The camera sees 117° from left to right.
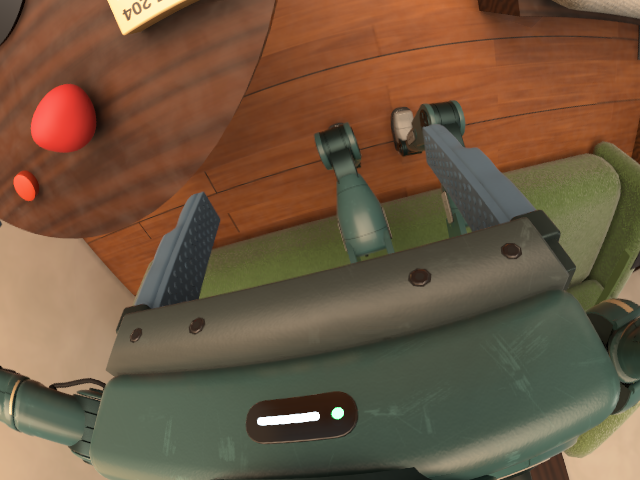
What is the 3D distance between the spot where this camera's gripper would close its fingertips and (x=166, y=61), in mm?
332

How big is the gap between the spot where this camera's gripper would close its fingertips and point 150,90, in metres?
0.348

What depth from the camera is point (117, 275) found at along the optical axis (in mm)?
1658

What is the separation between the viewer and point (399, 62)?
100.7 centimetres

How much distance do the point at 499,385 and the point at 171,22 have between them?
1.452 feet

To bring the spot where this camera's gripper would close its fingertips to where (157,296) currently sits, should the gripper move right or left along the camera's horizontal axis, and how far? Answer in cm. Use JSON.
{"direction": "left", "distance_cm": 5.5}

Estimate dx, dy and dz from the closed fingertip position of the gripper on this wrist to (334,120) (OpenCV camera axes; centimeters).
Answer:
(5.9, -43.2, 100.9)

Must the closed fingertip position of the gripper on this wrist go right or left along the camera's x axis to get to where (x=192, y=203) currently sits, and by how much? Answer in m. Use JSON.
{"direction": "left", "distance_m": 0.059}

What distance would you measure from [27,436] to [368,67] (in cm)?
207.7

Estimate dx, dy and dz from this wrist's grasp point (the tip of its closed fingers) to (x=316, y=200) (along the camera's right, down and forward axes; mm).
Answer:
(-13, -146, 1254)

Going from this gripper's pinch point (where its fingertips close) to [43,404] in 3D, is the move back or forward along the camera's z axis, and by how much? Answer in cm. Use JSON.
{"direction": "forward", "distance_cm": 4.6}

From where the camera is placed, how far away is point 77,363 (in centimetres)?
118.0

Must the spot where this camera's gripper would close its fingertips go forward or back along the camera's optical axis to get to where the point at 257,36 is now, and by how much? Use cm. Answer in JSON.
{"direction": "forward", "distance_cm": 17.5}

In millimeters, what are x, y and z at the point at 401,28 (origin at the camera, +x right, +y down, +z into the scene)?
(292, -757, 920)

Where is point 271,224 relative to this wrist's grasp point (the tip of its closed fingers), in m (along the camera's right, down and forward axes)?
(-0.228, -0.042, 1.329)

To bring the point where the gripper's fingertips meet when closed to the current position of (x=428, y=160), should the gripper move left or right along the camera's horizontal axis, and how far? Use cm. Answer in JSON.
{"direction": "right", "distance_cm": 5.5}

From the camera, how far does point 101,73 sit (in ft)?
1.042

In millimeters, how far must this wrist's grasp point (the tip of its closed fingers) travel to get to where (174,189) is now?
389

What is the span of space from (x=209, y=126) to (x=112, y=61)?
0.175 metres

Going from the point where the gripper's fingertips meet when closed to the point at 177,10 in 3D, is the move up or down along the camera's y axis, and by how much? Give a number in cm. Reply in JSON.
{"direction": "up", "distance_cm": 24.4}
